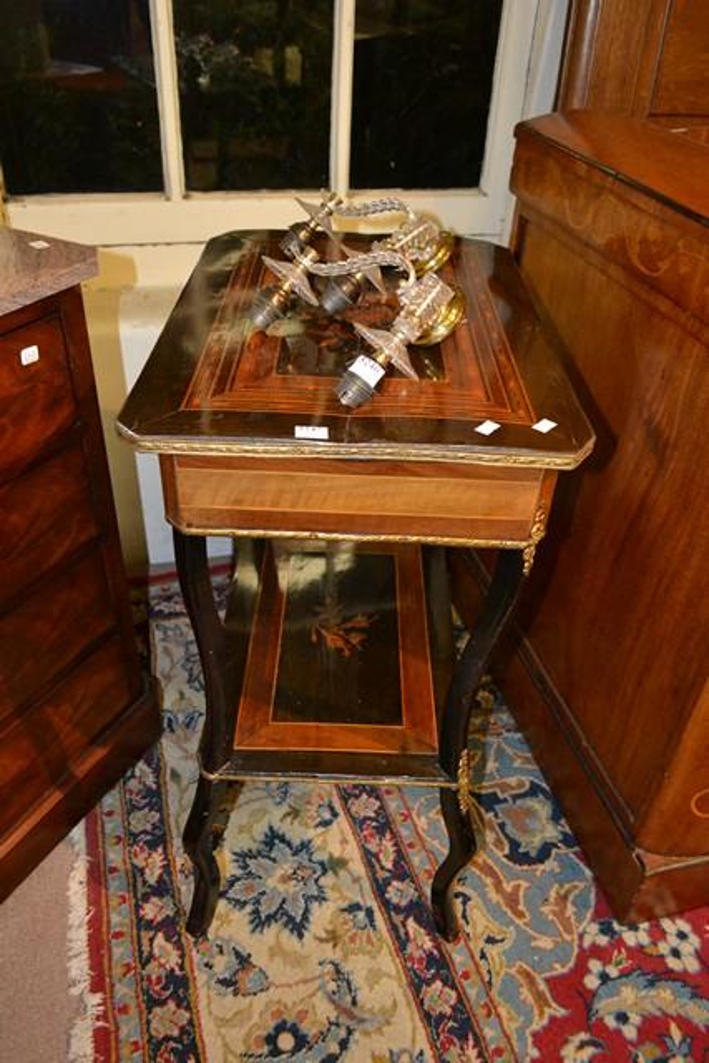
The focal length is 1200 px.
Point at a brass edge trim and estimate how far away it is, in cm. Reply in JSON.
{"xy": [351, 452], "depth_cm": 121.7}
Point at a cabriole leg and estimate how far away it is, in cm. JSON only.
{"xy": [211, 723], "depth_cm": 147.5}
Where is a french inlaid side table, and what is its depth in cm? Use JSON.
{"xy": [347, 527], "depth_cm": 128.4}
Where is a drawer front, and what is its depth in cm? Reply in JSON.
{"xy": [351, 500], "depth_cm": 126.5}
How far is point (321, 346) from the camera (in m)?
1.377
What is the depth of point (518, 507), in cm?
126.7
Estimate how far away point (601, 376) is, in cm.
159.4
